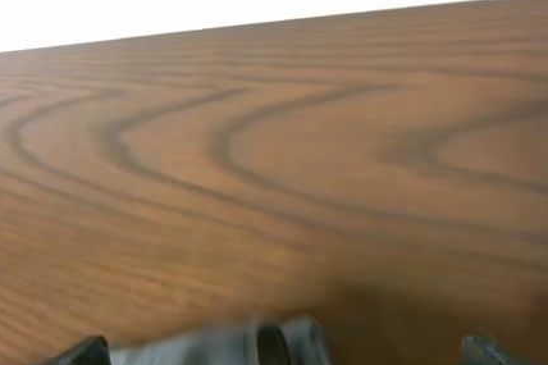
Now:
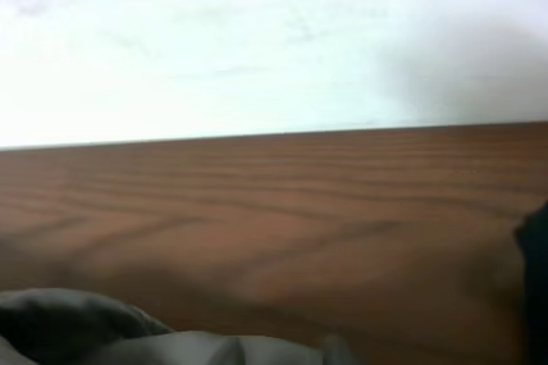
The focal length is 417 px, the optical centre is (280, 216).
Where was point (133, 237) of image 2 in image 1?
[304, 105]
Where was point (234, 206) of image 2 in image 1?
[431, 72]
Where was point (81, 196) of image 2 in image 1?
[237, 70]
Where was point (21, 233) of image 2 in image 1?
[171, 106]
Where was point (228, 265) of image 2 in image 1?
[430, 129]
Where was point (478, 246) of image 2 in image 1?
out of view
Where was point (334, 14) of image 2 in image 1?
out of view
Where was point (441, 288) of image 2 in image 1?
out of view
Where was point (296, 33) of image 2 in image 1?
out of view
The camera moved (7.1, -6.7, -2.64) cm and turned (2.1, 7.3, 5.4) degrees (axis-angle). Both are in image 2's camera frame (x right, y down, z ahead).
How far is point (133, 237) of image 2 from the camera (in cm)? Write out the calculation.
In image 1: (304, 105)
Lens distortion: small
With the camera's turn undone = (304, 105) rotated by (-2.1, -7.3, -5.4) degrees = (241, 122)
Disparity in y = 122 - 237 = -115 px
Pixels from centre = 122 - 216 = -94 px
Depth = (focal length · move down - pixels from centre · move ahead) / disparity = (417 · (-6.7) - (-94) · (-2.64)) / (-115) = (-2793.9 - 248.16) / (-115) = -3042.06 / (-115) = 26.5 cm
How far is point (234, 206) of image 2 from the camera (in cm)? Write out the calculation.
In image 1: (431, 72)
Lens distortion: small
With the camera's turn undone = (431, 72) rotated by (-2.1, -7.3, -5.4) degrees = (359, 83)
Disparity in x = 359 - 234 = 125 px
Pixels from centre = 359 - 280 = 79 px
Depth = (focal length · move right - pixels from centre · move ahead) / disparity = (417 · 7.1 - 79 · (-2.64)) / 125 = (2960.7 - (-208.56)) / 125 = 3169.26 / 125 = 25.4 cm
